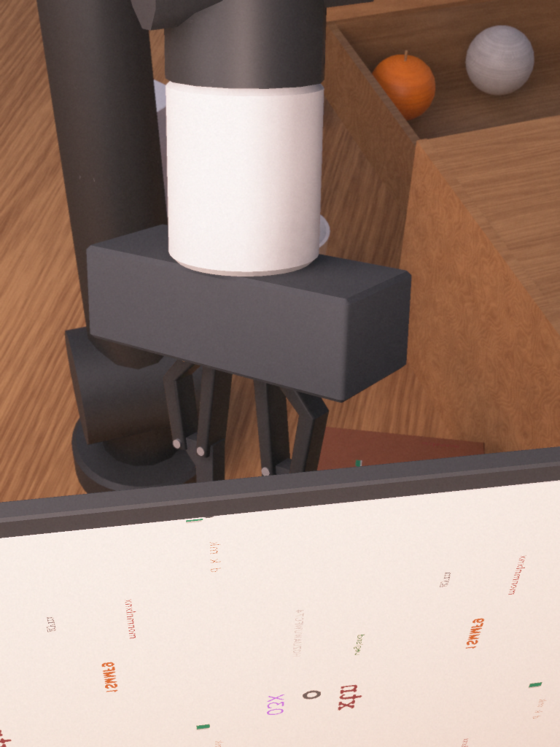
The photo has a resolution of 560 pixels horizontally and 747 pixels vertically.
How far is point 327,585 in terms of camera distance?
408 millimetres

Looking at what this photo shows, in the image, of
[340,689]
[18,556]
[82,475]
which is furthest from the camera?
[82,475]

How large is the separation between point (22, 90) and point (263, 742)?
1030 millimetres

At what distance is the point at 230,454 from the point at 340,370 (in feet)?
1.645

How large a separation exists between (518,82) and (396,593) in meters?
0.818

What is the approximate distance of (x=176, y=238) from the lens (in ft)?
1.652

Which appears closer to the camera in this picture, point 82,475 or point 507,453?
point 507,453

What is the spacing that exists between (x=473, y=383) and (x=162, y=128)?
1.168 ft

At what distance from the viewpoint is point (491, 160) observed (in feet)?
2.979

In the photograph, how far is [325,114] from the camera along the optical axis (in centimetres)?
132.7

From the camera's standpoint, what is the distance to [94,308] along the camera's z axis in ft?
1.800

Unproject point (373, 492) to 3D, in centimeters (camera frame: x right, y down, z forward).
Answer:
(3.0, 3.9, 37.3)

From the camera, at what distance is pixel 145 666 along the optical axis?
0.429 metres

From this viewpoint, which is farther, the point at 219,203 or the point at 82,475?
the point at 82,475

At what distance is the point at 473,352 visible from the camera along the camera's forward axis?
909mm

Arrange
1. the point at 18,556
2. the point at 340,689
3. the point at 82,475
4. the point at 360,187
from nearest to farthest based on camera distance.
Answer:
the point at 18,556, the point at 340,689, the point at 82,475, the point at 360,187

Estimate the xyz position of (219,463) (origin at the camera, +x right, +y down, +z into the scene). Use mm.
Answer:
(-30, 45, 571)

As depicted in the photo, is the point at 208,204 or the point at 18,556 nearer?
the point at 18,556

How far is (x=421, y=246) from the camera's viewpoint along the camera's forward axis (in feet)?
3.159

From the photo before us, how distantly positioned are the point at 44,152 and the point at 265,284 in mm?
837

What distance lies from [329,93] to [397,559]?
2.656 feet

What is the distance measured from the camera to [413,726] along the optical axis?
19.61 inches

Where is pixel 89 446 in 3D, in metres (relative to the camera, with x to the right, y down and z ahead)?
(-0.154, 0.059, 0.925)
